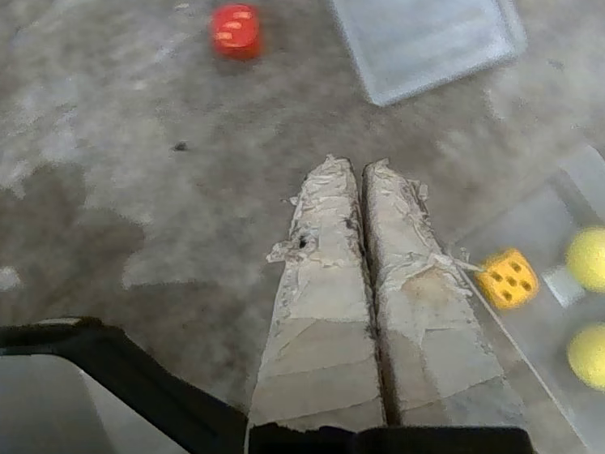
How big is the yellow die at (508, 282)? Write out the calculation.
Real size ~ 5.9 cm
Edges: (491, 255), (523, 304)
Size in pixels = sqrt((523 - 491)**2 + (304 - 255)**2) = 59 px
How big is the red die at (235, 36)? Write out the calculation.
Real size ~ 5.8 cm
Edges: (234, 4), (237, 59)
Size in pixels = sqrt((237 - 234)**2 + (59 - 4)**2) = 55 px
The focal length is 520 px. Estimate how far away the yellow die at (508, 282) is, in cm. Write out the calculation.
Depth = focal length * real size / size in pixels = 520 * 5.9 / 59 = 52.0 cm
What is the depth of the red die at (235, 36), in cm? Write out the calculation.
Depth = focal length * real size / size in pixels = 520 * 5.8 / 55 = 54.8 cm
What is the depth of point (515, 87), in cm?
58.6
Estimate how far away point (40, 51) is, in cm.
62.9
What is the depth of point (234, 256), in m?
0.614
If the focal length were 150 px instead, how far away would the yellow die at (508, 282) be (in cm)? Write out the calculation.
Depth = focal length * real size / size in pixels = 150 * 5.9 / 59 = 15.0 cm
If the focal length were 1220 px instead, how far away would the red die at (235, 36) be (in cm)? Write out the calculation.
Depth = focal length * real size / size in pixels = 1220 * 5.8 / 55 = 128.7 cm
